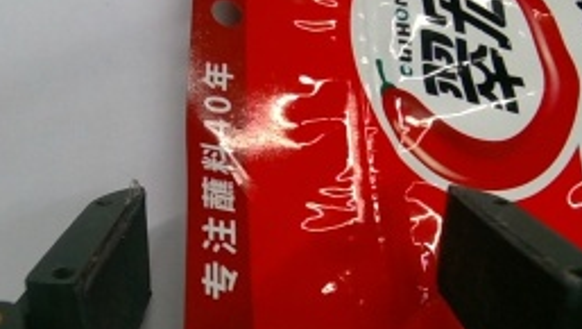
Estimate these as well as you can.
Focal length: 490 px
1. Say the depth of the spot at x=320, y=314. (in cm) Roughly is fine.
The spot at x=320, y=314 sits about 10 centimeters away.
2. Is it the case that the spot at x=28, y=103 lies farther from the camera than the spot at x=544, y=53?
no
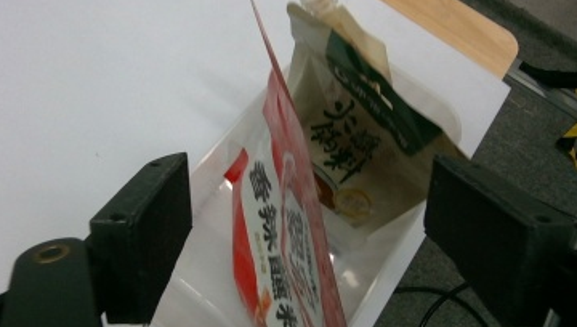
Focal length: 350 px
3. Say the depth of the spot at x=478, y=74. (in cm) Roughly is fine.
The spot at x=478, y=74 sits about 38 centimeters away.
4. Is it the case that the spot at x=164, y=103 lies farther from the camera than the spot at x=561, y=64?
no
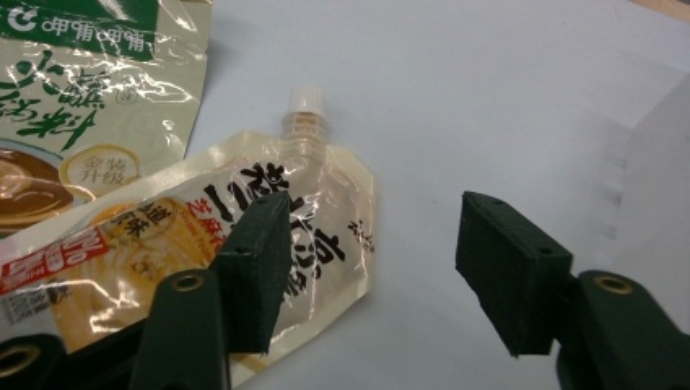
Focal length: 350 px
5. Say the depth of the spot at x=529, y=166. (in cm) Roughly is fine.
The spot at x=529, y=166 sits about 19 centimeters away.
6. Is it the case that the spot at x=651, y=119 lies farther from the camera than the spot at x=131, y=208?
yes
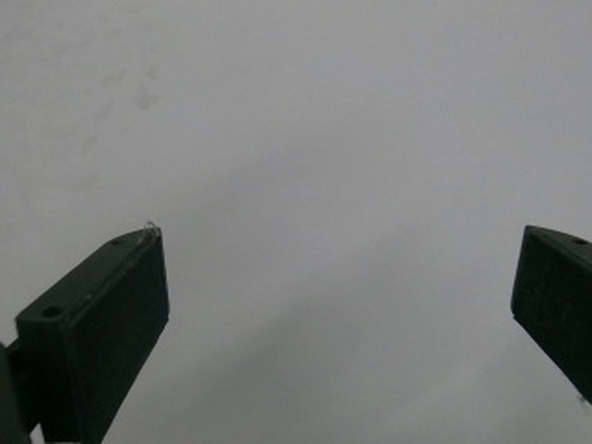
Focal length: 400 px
7. Say the depth of the spot at x=28, y=357. (in cm) Roughly is fine.
The spot at x=28, y=357 sits about 6 centimeters away.
8. Is it the case that the spot at x=37, y=50 lies farther from the camera than the spot at x=311, y=123?
yes
